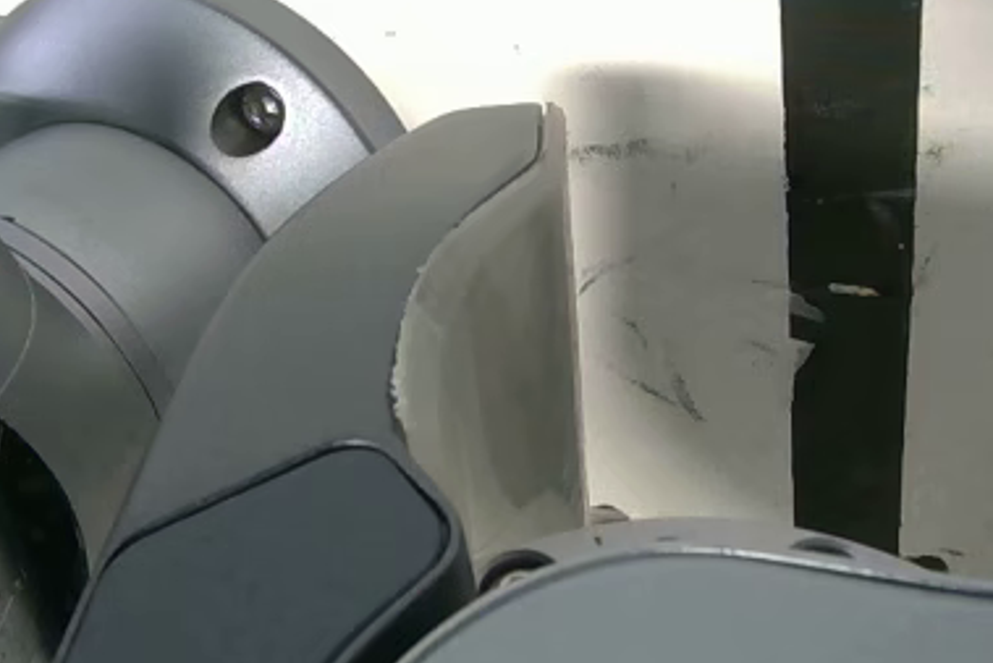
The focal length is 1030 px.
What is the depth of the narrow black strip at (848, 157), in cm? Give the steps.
Actual size ~ 2.0 cm
Edge pixels: (784, 157), (915, 157)
Size in the image = 915 - 784 = 131 px
Distance = focal length * actual size / size in the image = 1030 * 2.0 / 131 = 15.7 cm
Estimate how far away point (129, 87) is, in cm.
17.7
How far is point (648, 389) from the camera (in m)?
0.20
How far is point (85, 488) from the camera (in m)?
0.14
